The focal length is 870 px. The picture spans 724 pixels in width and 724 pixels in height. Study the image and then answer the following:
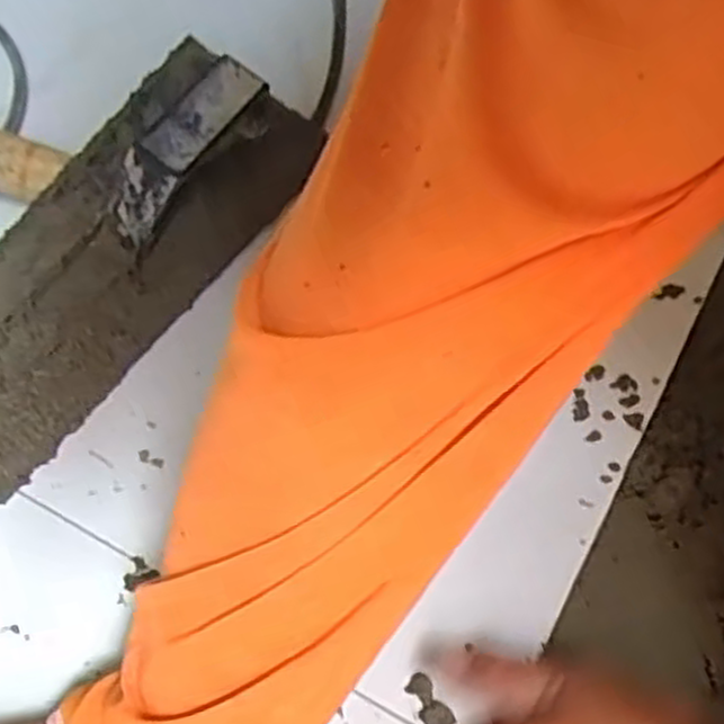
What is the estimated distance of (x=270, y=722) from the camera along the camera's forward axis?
257 mm

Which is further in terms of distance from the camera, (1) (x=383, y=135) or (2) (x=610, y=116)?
(1) (x=383, y=135)

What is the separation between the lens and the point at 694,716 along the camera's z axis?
0.31 m

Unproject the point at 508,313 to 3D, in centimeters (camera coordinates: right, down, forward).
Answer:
(3.3, -1.1, 20.4)

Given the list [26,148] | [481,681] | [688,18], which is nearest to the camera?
[688,18]

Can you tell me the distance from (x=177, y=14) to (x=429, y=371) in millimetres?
588

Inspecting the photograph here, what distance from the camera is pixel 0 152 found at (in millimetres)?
481

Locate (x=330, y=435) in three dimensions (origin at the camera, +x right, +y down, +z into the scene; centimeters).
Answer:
(-0.8, 1.8, 21.8)

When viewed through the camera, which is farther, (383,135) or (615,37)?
(383,135)

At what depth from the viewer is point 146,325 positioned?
454 mm

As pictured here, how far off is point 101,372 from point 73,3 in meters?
0.38

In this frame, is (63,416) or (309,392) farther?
(63,416)

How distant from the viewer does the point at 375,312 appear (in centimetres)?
20.4

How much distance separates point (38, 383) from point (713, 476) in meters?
0.34

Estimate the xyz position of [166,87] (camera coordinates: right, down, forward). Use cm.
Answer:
(-11.7, -16.3, 52.3)

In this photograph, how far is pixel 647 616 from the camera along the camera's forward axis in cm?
38.7

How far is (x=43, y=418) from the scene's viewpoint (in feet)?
1.36

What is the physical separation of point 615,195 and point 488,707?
231mm

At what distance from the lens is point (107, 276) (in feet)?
1.50

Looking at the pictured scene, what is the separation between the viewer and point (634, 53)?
0.17 metres

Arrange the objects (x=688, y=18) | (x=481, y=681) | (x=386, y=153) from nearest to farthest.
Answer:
(x=688, y=18)
(x=386, y=153)
(x=481, y=681)

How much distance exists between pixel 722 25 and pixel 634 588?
0.945 ft

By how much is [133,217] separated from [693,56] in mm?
342
